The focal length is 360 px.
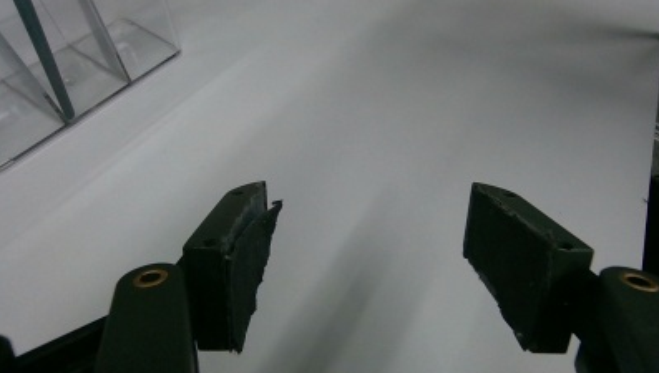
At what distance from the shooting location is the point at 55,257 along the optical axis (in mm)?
158

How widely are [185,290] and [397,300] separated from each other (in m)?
0.12

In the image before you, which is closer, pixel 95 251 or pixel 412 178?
pixel 95 251

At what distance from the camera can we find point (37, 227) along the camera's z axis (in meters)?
0.16

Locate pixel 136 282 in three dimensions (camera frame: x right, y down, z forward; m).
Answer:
(-0.034, 0.017, 0.065)

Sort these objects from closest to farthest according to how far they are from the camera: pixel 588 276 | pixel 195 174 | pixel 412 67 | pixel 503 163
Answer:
pixel 588 276 → pixel 195 174 → pixel 503 163 → pixel 412 67

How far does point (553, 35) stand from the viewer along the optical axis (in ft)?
0.94

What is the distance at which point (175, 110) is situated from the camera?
209mm

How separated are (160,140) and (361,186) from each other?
0.11 metres

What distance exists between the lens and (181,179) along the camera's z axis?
185 millimetres

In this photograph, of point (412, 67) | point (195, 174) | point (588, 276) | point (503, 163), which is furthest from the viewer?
point (412, 67)

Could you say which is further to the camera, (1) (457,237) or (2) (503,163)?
(2) (503,163)

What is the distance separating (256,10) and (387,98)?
0.413 ft

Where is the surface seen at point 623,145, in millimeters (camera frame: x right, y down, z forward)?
(190, -27, 227)

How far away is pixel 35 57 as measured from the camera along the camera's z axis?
164mm

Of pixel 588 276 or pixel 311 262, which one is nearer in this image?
pixel 588 276

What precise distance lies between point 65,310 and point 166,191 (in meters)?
0.06

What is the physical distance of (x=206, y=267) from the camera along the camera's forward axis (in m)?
0.07

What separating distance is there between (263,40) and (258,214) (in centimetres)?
19.5

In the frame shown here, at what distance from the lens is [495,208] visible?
0.286 feet

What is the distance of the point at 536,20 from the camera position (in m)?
0.30

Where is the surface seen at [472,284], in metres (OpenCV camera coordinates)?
(0.067, 0.046, 0.167)

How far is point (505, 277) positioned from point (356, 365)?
0.281 feet
